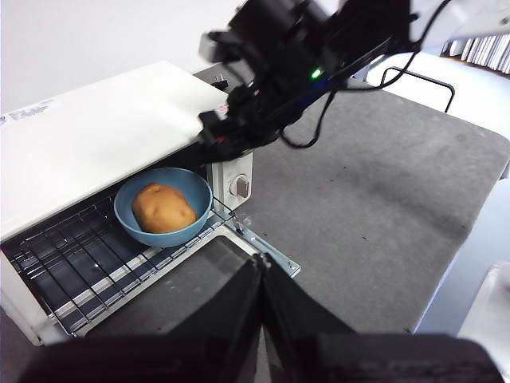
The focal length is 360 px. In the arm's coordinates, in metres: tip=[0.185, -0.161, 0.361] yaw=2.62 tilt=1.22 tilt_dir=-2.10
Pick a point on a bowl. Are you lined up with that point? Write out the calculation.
Bowl: pixel (204, 201)
Where the gripper would land if lowered straight down: below the image
Error right in the image ≈ -0.075 m
Error up in the image ≈ 0.302 m
Image right, in the arm's axes = (cos(yaw), sin(yaw)) = (cos(2.62), sin(2.62)) = (-0.867, 0.498)
Image up, in the arm's axes = (-sin(yaw), cos(yaw)) = (-0.498, -0.867)
Move = error right · image right + error up · image up = -0.075 · (-0.867, 0.498) + 0.302 · (-0.498, -0.867) = (-0.085, -0.299) m
Goal = tip + move = (0.185, -0.161) + (-0.085, -0.299) = (0.100, -0.460) m
Length of the move = √((-0.085)² + (-0.299)²) = 0.311 m
Lined up (within 0.02 m)? 0.311 ≥ 0.02, so no
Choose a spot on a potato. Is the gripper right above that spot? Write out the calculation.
Potato: pixel (163, 207)
Where the gripper would land if lowered straight down: below the image
Error right in the image ≈ -0.120 m
Error up in the image ≈ 0.261 m
Image right, in the arm's axes = (cos(yaw), sin(yaw)) = (cos(2.62), sin(2.62)) = (-0.867, 0.498)
Image up, in the arm's axes = (-sin(yaw), cos(yaw)) = (-0.498, -0.867)
Move = error right · image right + error up · image up = -0.120 · (-0.867, 0.498) + 0.261 · (-0.498, -0.867) = (-0.026, -0.286) m
Goal = tip + move = (0.185, -0.161) + (-0.026, -0.286) = (0.159, -0.447) m
Length of the move = √((-0.026)² + (-0.286)²) = 0.287 m
Lined up (within 0.02 m)? 0.287 ≥ 0.02, so no
